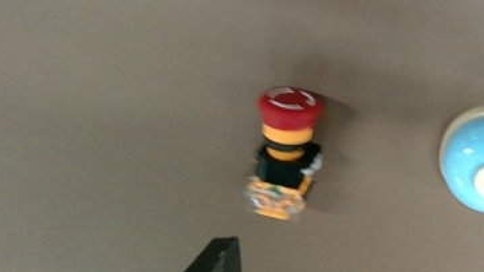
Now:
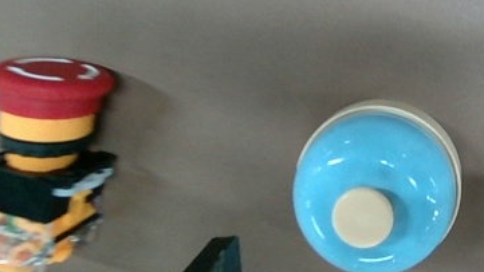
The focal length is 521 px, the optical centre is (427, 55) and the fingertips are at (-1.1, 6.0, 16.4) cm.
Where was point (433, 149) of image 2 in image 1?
out of view
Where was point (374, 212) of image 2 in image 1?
out of view
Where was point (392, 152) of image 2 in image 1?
out of view
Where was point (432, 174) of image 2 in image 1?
out of view
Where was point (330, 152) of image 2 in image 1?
[465, 143]
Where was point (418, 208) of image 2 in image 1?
out of view
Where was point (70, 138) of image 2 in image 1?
[304, 141]
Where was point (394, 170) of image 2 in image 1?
out of view
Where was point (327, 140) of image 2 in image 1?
[461, 135]
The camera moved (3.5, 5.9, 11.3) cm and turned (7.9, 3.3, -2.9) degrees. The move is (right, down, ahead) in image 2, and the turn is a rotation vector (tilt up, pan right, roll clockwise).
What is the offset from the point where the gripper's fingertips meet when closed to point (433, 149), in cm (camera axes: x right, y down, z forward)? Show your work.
Match in image 1: out of view, so can't triangulate
Estimated depth ≈ 18.2 cm
Right of the camera = (x − centre x) × depth ÷ focal length = (433 − 427) × 18.2 ÷ 521 = 0.2 cm
Down from the camera = (y − centre y) × depth ÷ focal length = (149 − 55) × 18.2 ÷ 521 = 3.3 cm
From the fingertips = (right, down, depth) − fingertips = (0.2, 3.3, 18.2) − (-1.1, 6.0, 16.4) = (1.3, -2.7, 1.8) cm
Would closing now pinch that exact spot? no
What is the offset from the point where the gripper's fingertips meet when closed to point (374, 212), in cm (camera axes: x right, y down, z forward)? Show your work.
Match in image 1: out of view, so can't triangulate
Estimated depth ≈ 16.6 cm
Right of the camera = (x − centre x) × depth ÷ focal length = (374 − 427) × 16.6 ÷ 521 = -1.7 cm
Down from the camera = (y − centre y) × depth ÷ focal length = (212 − 55) × 16.6 ÷ 521 = 5.0 cm
From the fingertips = (right, down, depth) − fingertips = (-1.7, 5.0, 16.6) − (-1.1, 6.0, 16.4) = (-0.6, -1.0, 0.2) cm
Would closing now pinch that exact spot? yes
